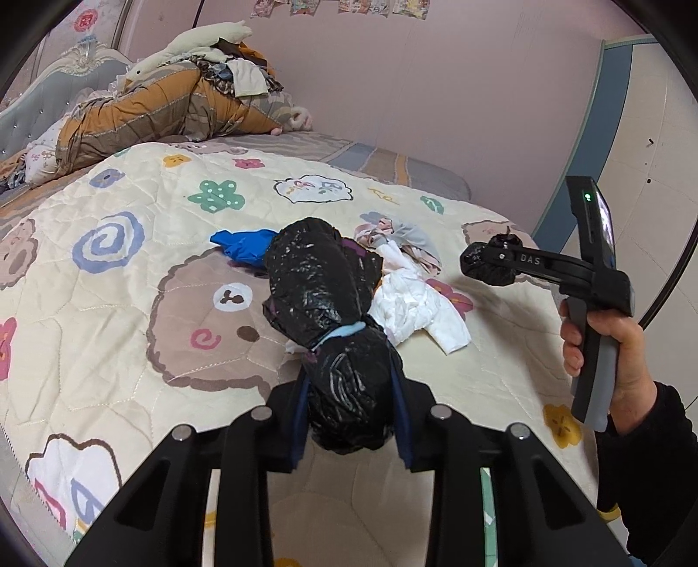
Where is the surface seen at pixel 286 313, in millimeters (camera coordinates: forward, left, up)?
(126, 30, -8)

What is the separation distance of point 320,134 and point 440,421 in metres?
1.75

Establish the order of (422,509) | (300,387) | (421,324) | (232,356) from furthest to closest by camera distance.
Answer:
1. (421,324)
2. (232,356)
3. (422,509)
4. (300,387)

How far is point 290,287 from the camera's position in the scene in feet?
0.42

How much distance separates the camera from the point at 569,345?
0.18 metres

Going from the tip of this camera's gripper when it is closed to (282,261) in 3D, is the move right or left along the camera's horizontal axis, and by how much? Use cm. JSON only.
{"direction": "left", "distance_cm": 3.5}

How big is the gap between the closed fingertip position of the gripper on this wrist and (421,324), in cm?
12.5

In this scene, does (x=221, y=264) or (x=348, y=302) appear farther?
(x=221, y=264)

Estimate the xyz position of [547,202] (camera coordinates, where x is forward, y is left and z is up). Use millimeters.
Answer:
(1342, -1321, 628)

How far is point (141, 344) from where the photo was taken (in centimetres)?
16.2

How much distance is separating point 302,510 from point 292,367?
0.332ft

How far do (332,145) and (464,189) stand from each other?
693mm

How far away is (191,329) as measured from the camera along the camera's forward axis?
180mm

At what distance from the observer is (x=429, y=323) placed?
0.24 metres

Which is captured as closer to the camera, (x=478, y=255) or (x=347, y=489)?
(x=347, y=489)

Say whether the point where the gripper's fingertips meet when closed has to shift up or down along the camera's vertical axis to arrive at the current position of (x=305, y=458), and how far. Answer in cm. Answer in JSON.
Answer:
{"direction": "down", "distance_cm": 5.8}

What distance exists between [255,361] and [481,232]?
0.49 meters

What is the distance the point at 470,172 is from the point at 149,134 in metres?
1.72

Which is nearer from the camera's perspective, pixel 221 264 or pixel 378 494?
pixel 378 494

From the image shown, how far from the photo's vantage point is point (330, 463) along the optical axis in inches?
5.27

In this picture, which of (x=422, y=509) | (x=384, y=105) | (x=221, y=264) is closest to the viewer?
(x=422, y=509)

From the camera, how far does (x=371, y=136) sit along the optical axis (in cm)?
146.2

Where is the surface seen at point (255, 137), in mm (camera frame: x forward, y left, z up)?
(1076, 452, 771)

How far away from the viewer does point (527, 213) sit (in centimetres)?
144.2

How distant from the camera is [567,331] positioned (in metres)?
0.18

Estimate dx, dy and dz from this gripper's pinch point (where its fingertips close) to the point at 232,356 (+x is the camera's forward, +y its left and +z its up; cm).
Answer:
(4.1, 8.1, -0.7)

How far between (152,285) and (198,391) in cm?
13.4
